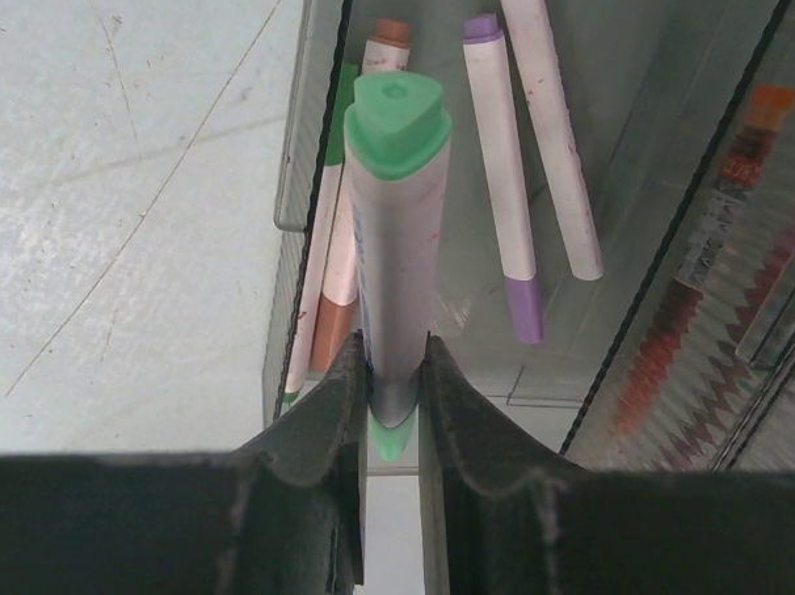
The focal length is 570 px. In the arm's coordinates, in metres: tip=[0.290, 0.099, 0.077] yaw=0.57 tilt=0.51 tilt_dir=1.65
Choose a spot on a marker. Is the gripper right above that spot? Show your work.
Marker: at (484, 45)
Where the gripper would land: (359, 267)
Offset right in the picture ≈ 0.040 m
Offset up in the picture ≈ 0.070 m
Picture right, in the arm's axes = (cos(yaw), sin(yaw)) = (cos(0.57), sin(0.57)) = (0.842, 0.540)
Picture up, in the arm's axes = (-sin(yaw), cos(yaw)) = (-0.540, 0.842)
Move = offset right × picture right + offset up × picture up = 0.040 × (0.842, 0.540) + 0.070 × (-0.540, 0.842) = (-0.004, 0.081) m
Goal = tip + move = (0.290, 0.099) + (-0.004, 0.081) = (0.286, 0.180) m
Distance to move = √((-0.004)² + 0.081²) = 0.081 m
Lined up (within 0.02 m)? 0.081 ≥ 0.02, so no
